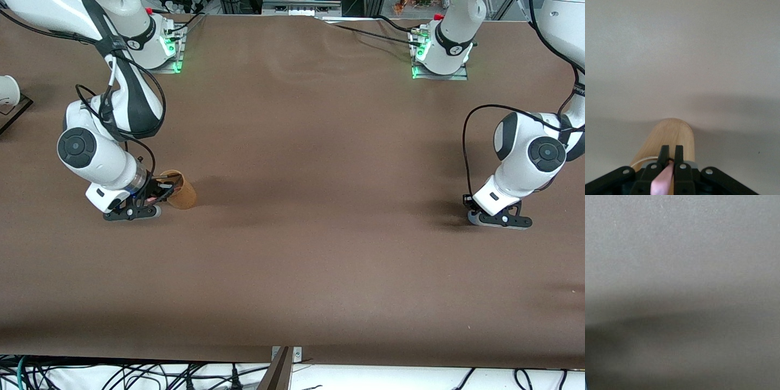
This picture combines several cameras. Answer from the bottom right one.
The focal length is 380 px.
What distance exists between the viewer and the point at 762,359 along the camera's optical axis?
0.219m

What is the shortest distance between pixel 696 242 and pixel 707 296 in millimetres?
30

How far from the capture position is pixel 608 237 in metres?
0.199

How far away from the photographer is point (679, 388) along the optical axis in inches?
8.51

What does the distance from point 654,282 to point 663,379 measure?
5.5cm

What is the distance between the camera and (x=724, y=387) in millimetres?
219

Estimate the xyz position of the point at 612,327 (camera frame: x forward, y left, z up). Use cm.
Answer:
(20.7, 3.9, -2.0)

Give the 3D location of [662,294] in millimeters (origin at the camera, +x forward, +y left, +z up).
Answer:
(207, 11, -1)

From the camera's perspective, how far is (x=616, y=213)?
0.649 feet

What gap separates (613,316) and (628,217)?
0.180ft

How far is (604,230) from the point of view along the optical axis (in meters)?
0.198

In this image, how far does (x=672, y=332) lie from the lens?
0.211 m

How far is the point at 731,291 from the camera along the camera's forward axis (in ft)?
0.693

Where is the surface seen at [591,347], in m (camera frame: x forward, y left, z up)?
(0.207, 0.051, -0.031)

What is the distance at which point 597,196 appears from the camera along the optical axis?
0.195 m

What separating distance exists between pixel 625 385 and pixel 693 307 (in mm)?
59
